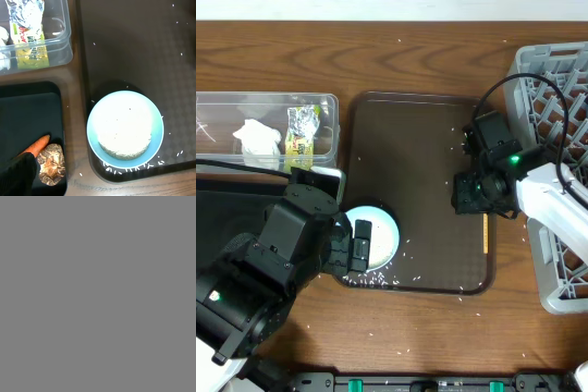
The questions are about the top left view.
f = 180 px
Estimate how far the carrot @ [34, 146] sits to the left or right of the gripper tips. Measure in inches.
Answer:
5.4 in to the left.
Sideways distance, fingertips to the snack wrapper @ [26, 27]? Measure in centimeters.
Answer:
15.9 cm to the left.
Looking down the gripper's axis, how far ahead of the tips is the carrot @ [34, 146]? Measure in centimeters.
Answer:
14.7 cm.
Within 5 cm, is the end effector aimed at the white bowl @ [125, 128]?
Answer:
No.
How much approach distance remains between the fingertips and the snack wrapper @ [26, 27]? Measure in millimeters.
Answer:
252 mm.
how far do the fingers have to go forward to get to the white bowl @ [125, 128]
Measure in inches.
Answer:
7.2 in.
